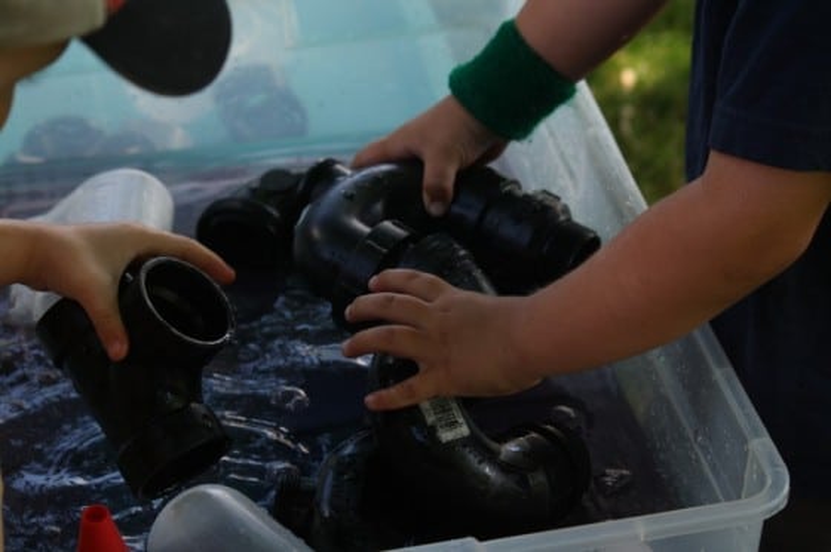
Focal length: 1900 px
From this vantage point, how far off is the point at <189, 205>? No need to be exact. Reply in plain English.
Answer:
1.3m or so.
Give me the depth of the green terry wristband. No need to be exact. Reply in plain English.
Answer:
That's 1.2m.
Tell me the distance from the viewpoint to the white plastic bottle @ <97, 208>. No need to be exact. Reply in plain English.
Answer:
1.2m.
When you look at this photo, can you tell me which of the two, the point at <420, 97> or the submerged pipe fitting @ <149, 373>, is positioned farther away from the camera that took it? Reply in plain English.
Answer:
The point at <420, 97>, I'd say.
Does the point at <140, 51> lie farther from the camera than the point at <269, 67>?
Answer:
No.
